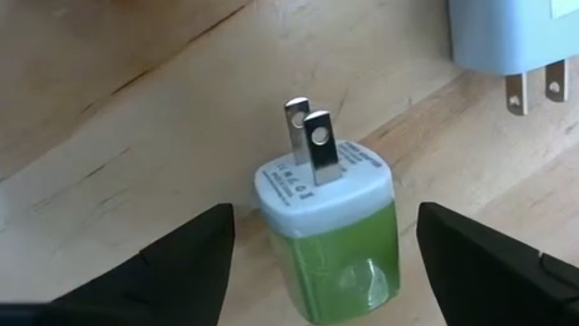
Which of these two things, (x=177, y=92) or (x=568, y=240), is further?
(x=568, y=240)

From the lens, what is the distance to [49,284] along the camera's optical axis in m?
0.104

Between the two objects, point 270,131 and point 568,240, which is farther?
point 568,240

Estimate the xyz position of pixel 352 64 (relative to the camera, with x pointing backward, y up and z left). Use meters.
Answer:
(-0.100, 0.025, -0.016)

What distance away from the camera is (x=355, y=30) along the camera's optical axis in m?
0.097

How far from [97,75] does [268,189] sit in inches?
1.79

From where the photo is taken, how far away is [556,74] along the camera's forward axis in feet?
0.334

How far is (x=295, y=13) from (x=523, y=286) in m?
0.071

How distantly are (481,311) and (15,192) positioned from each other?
0.104 metres

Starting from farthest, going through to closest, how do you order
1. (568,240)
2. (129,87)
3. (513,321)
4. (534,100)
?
(568,240) > (534,100) > (129,87) > (513,321)

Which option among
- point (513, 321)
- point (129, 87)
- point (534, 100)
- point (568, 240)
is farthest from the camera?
point (568, 240)

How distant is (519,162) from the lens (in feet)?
0.410

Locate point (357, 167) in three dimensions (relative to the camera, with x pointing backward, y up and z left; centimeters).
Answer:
(-8.7, -0.1, -1.5)

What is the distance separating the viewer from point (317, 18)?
0.308 ft

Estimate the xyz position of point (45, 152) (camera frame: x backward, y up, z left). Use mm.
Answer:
(-92, 2, 56)

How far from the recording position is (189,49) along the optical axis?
0.090m

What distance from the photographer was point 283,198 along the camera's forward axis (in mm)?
83

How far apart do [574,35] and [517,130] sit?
0.040 m

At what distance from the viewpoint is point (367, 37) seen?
0.323 ft

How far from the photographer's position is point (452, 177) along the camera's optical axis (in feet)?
0.397

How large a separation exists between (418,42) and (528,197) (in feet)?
0.226

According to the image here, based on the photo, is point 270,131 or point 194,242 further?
point 270,131

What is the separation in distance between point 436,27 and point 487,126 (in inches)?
1.38
